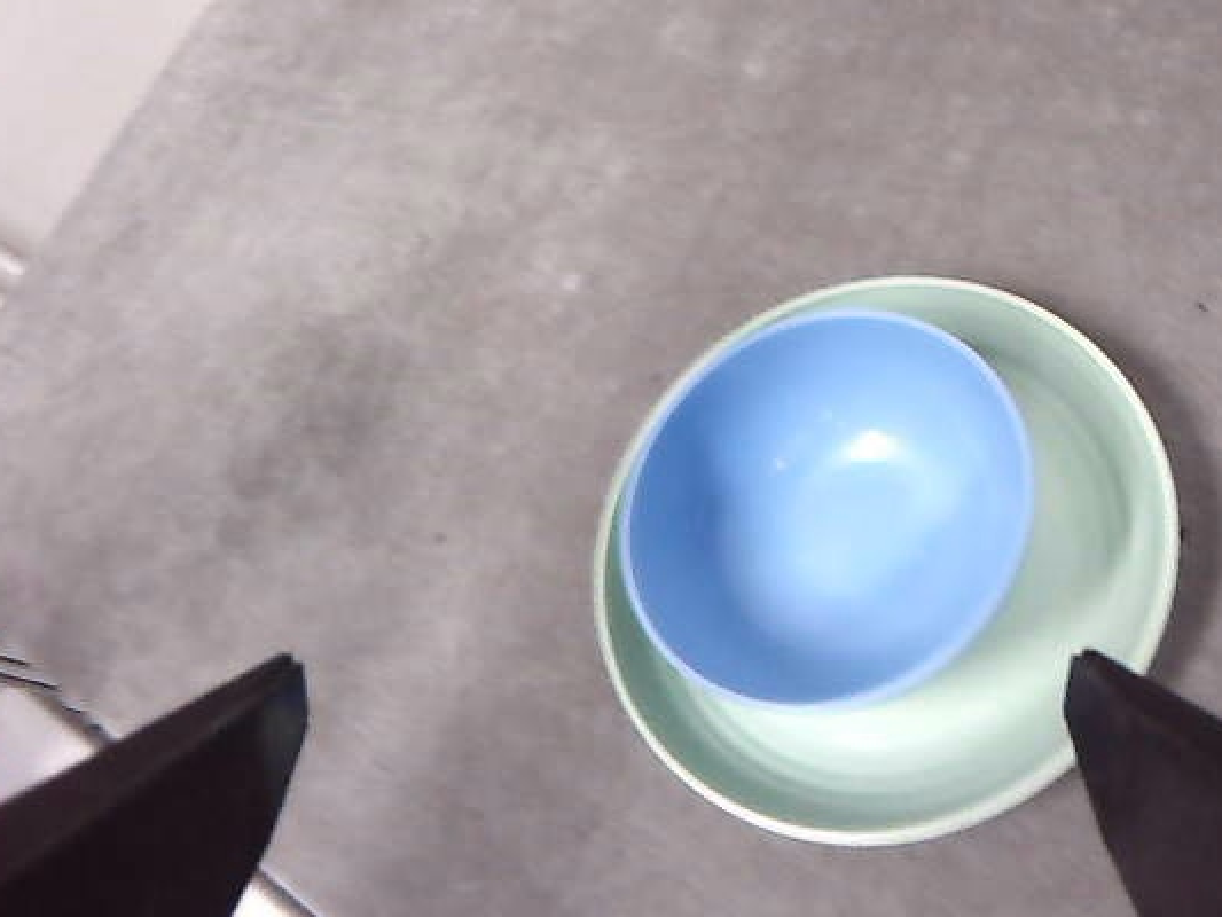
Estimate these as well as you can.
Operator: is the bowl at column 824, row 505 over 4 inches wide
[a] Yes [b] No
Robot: a
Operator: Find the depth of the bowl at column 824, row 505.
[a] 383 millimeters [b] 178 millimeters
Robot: a
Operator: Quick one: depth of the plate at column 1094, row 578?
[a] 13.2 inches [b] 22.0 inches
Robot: a
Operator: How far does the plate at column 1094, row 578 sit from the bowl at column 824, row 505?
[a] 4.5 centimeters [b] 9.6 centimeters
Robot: b
